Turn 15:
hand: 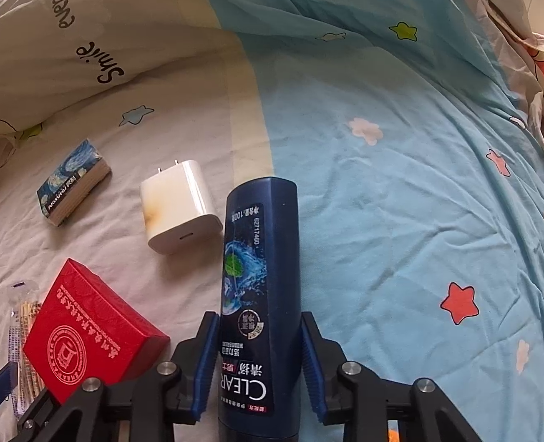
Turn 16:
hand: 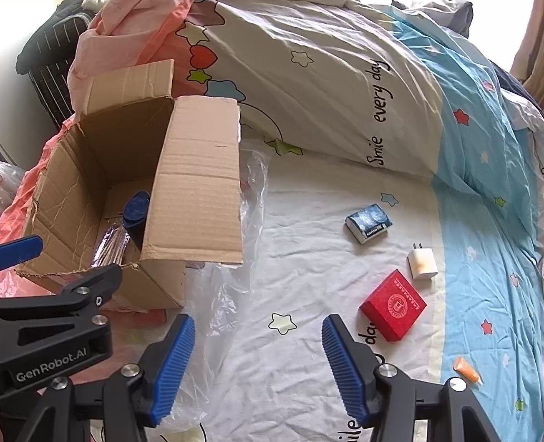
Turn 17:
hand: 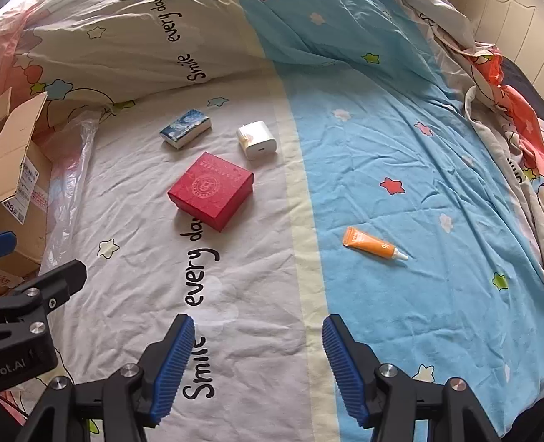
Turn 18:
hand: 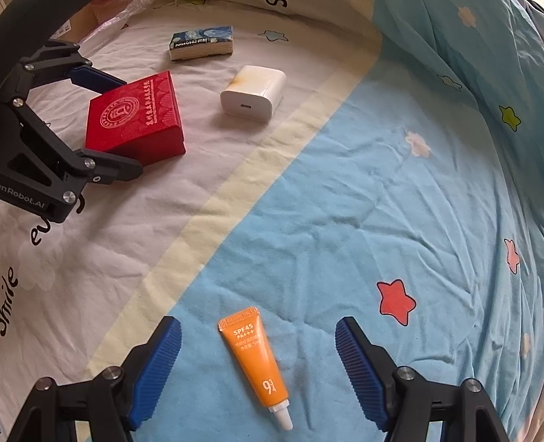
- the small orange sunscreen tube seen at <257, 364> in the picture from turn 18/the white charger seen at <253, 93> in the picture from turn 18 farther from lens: The white charger.
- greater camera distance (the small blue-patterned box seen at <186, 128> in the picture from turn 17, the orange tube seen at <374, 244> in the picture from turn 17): The small blue-patterned box.
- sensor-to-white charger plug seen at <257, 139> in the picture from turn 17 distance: 31.4 centimetres.
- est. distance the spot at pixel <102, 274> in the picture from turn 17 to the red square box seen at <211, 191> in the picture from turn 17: 17.0 centimetres.
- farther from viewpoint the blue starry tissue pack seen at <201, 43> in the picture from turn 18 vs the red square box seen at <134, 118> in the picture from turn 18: The blue starry tissue pack.
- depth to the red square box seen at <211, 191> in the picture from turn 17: 26.6 centimetres.
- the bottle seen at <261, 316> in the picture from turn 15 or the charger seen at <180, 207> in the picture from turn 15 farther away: The charger.
